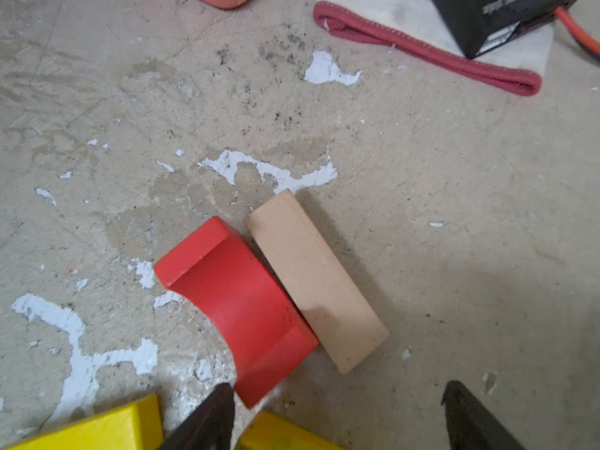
(1) Which way is the red arch @ x=237, y=307 from the gripper, left or right?
Solution: left
(2) how far to the tan block @ x=315, y=281 from the fingertips
[centimetres]
Solution: 4.3 centimeters
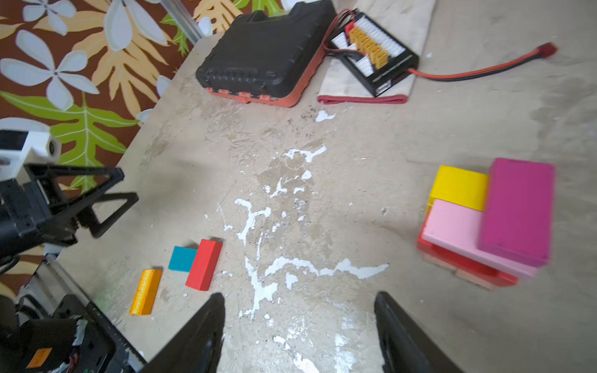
(3) Which way is the tower @ x=484, y=226 from the gripper, left or right?
Solution: right
